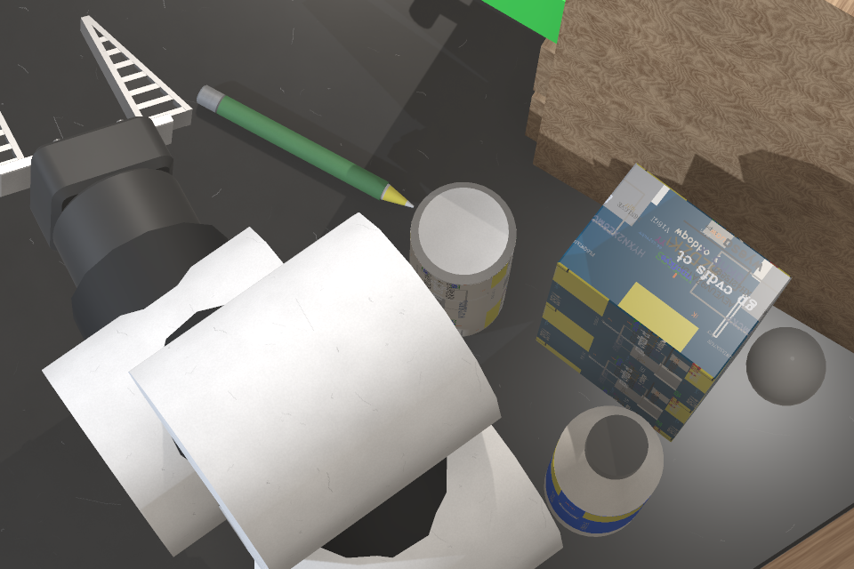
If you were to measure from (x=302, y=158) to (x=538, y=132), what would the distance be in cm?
13.2

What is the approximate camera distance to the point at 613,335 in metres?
1.164

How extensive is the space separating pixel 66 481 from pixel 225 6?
28.4 centimetres

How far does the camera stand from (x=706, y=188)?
118.2 centimetres

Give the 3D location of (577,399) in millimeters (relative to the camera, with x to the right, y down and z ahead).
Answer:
(83, 63, 1285)

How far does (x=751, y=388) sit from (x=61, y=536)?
384 millimetres

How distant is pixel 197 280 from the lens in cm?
109.7

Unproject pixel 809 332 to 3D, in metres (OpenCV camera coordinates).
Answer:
(0.211, 0.026, 1.296)

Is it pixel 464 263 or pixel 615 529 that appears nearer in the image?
pixel 464 263

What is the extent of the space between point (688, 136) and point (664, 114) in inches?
0.72

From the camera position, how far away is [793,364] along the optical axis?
49.13 inches

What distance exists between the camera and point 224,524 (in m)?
1.267

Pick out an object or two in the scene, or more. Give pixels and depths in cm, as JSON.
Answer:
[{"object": "box", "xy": [656, 301], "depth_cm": 111.3}, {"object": "bottle", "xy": [603, 470], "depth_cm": 113.5}]

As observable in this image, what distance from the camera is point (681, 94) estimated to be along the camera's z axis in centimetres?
108.2

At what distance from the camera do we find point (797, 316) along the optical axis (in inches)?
50.86

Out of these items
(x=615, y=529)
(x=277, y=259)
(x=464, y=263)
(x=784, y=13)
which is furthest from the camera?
(x=615, y=529)

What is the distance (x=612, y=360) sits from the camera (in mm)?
1210

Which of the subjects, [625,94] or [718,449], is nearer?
[625,94]
